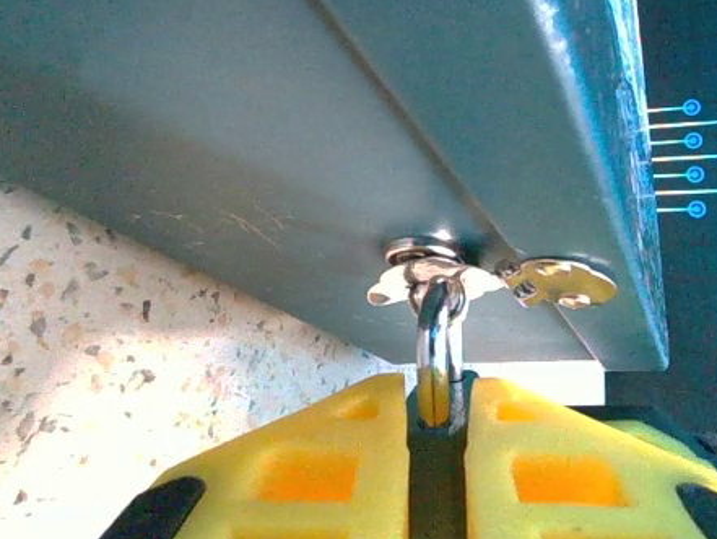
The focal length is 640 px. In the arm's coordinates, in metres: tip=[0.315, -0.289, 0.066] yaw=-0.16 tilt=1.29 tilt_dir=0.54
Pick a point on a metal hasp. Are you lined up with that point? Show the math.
Metal hasp: at (426, 259)
Where the gripper would land, going straight down: (153, 391)
Gap right in the picture: about -0.008 m, ignoring height (the point only appears right of the landing spot because of the viewpoint)
Gap up in the picture: about 0.022 m
Picture right, in the arm's axes = (cos(yaw), sin(yaw)) = (cos(-0.16), sin(-0.16)) = (0.987, -0.159)
Picture up, in the arm's axes = (-sin(yaw), cos(yaw)) = (0.159, 0.987)
Move = gap right * picture right + gap up * picture up = -0.008 * (0.987, -0.159) + 0.022 * (0.159, 0.987) = (-0.004, 0.023) m
Goal = tip + move = (0.315, -0.289) + (-0.004, 0.023) = (0.311, -0.266) m
Distance to move = sqrt((-0.004)^2 + 0.023^2) = 0.023 m
Lined up (within 0.02 m)? 0.023 >= 0.02, so no
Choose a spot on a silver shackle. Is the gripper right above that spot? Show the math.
Silver shackle: at (433, 352)
Where the gripper would land, going straight down: (153, 391)
Gap right in the picture: about -0.011 m, ignoring height (the point only appears right of the landing spot because of the viewpoint)
Gap up in the picture: about 0.009 m
Picture right, in the arm's axes = (cos(yaw), sin(yaw)) = (cos(-0.16), sin(-0.16)) = (0.987, -0.159)
Picture up, in the arm's axes = (-sin(yaw), cos(yaw)) = (0.159, 0.987)
Move = gap right * picture right + gap up * picture up = -0.011 * (0.987, -0.159) + 0.009 * (0.159, 0.987) = (-0.009, 0.011) m
Goal = tip + move = (0.315, -0.289) + (-0.009, 0.011) = (0.306, -0.278) m
Distance to move = sqrt((-0.009)^2 + 0.011^2) = 0.014 m
Lined up (within 0.02 m)? 0.014 < 0.02, so yes
